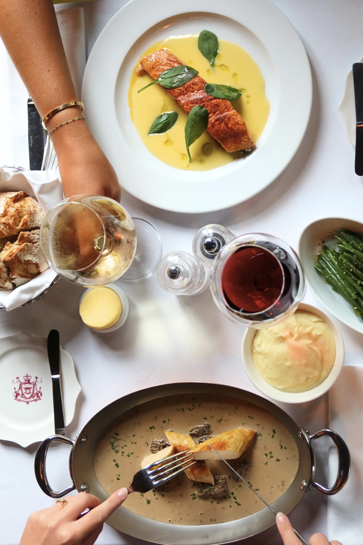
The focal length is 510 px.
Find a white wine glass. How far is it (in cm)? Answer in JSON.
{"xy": [89, 240], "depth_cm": 52.7}
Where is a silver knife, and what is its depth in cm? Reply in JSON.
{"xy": [55, 380], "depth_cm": 67.1}
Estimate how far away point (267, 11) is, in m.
0.61
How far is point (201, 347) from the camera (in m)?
0.67
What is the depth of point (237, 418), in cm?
64.1
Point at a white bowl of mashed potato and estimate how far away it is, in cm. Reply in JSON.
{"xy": [294, 356], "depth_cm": 59.2}
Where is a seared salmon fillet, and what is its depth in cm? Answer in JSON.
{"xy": [195, 96], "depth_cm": 64.1}
